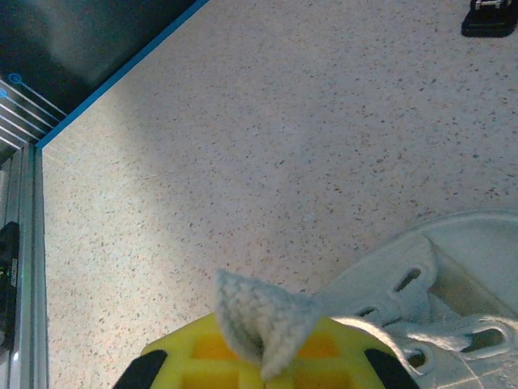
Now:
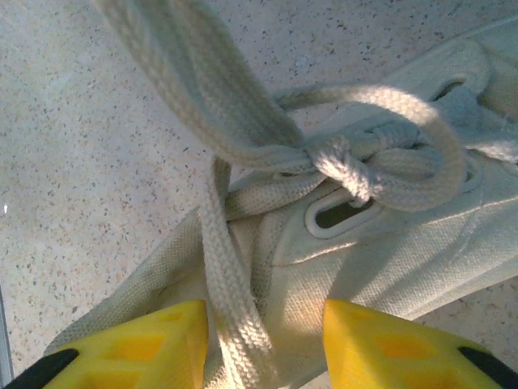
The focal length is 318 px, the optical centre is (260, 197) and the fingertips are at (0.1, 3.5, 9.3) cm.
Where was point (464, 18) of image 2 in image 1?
[431, 190]
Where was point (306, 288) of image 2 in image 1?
out of view
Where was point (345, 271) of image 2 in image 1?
out of view
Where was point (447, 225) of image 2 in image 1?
out of view
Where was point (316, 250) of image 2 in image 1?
out of view
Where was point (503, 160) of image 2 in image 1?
[449, 349]
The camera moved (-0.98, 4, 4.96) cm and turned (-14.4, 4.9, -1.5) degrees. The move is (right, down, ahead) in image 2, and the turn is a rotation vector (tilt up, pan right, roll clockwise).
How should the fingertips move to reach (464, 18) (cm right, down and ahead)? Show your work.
In image 1: (431, 190)
Lens distortion: small
Without the rotation = (431, 190) rotated by (14.4, -4.9, 1.5) degrees = (404, 114)
Parallax in y = 114 - 18 = 96 px
Pixels from centre = 114 - 197 = -83 px
Depth = (focal length * move down - pixels from centre * move ahead) / parallax = (318 * 4 - (-83) * 4.96) / 96 = (1272 - (-411.68)) / 96 = 1683.68 / 96 = 17.5 cm
Right of the camera ~ 11.4 cm
Down from the camera ~ -10.0 cm
From the fingertips = (right, down, depth) - fingertips = (11.4, -10.0, 17.5) - (0.1, 3.5, 9.3) = (11.3, -13.5, 8.2) cm
Between the fingers? no
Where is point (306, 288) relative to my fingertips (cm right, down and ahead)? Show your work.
In image 1: out of view, so can't triangulate
Estimated depth ~ 9.5 cm
Right of the camera = (x - centre x) * depth / focal length = (306 - 260) * 9.5 / 318 = 1.4 cm
Down from the camera = (y - centre y) * depth / focal length = (288 - 197) * 9.5 / 318 = 2.7 cm
From the fingertips = (right, down, depth) - fingertips = (1.4, 2.7, 9.5) - (0.1, 3.5, 9.3) = (1.3, -0.8, 0.2) cm
Between the fingers? maybe
